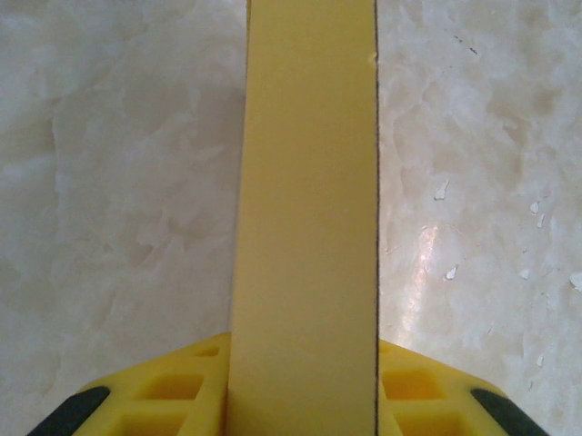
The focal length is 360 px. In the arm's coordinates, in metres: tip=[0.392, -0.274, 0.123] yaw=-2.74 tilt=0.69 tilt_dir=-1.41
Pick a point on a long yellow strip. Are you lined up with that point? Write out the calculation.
Long yellow strip: at (304, 354)
Going straight down, the gripper lands at: (288, 351)
Gap right in the image ≈ -0.004 m
Gap up in the image ≈ 0.004 m
Image right, in the arm's axes = (cos(yaw), sin(yaw)) = (cos(-2.74), sin(-2.74)) = (-0.920, -0.391)
Image up, in the arm's axes = (-sin(yaw), cos(yaw)) = (0.391, -0.920)
Move = gap right × image right + gap up × image up = -0.004 × (-0.920, -0.391) + 0.004 × (0.391, -0.920) = (0.005, -0.002) m
Goal = tip + move = (0.392, -0.274) + (0.005, -0.002) = (0.397, -0.276) m
Length of the move = √(0.005² + (-0.002)²) = 0.005 m
Lined up (within 0.02 m)? 0.005 < 0.02, so yes
